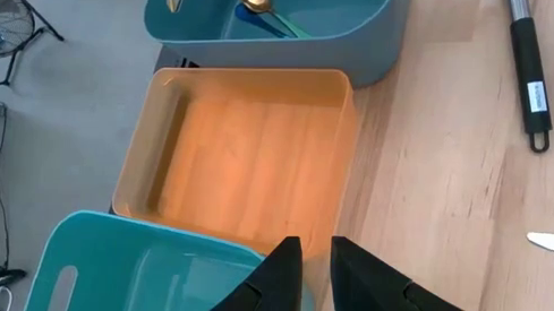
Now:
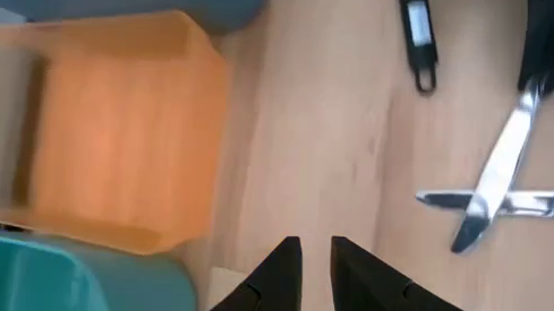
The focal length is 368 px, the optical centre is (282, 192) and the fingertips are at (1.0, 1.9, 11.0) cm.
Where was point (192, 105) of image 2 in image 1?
[337, 144]
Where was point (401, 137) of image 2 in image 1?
[514, 186]
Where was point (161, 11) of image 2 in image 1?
[321, 69]
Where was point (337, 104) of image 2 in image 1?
[454, 154]
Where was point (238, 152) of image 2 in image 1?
[360, 186]
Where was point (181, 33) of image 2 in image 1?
[336, 88]
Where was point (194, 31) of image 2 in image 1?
[347, 87]
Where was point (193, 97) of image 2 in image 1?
[339, 138]
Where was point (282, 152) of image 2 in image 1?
[402, 189]
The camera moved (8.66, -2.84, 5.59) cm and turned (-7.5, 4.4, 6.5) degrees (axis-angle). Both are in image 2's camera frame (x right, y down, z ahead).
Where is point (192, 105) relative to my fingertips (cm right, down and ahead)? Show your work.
Same point in image 1: (337, 144)
Lens distortion: small
Corrected for the turn = (337, 144) rotated by (7.5, -4.4, -6.5) degrees = (301, 90)
Shift in x = 301 - 192 = 109 px
Pixels from centre = 301 - 282 = 19 px
Depth = (focal length * move right - pixels from centre * move ahead) / shift = (368 * 8.66 - 19 * 5.59) / 109 = (3186.88 - 106.21) / 109 = 3080.67 / 109 = 28.3 cm
Right of the camera = (x - centre x) * depth / focal length = (192 - 282) * 28.3 / 368 = -6.9 cm
Down from the camera = (y - centre y) * depth / focal length = (105 - 192) * 28.3 / 368 = -6.7 cm
From the fingertips = (right, down, depth) - fingertips = (-6.9, -6.7, 28.3) - (1.0, 1.9, 11.0) = (-7.9, -8.6, 17.3) cm
Between the fingers? no
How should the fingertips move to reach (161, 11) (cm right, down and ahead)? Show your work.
Same point in image 1: (321, 69)
Lens distortion: small
Corrected for the turn = (321, 69) rotated by (7.5, -4.4, -6.5) degrees = (276, 11)
Shift in x = 276 - 161 = 115 px
Pixels from centre = 276 - 282 = -6 px
Depth = (focal length * move right - pixels from centre * move ahead) / shift = (368 * 8.66 - (-6) * 5.59) / 115 = (3186.88 - (-33.54)) / 115 = 3220.42 / 115 = 28.0 cm
Right of the camera: about -9.3 cm
Down from the camera: about -13.9 cm
From the fingertips = (right, down, depth) - fingertips = (-9.3, -13.9, 28.0) - (1.0, 1.9, 11.0) = (-10.3, -15.8, 17.0) cm
Between the fingers? no
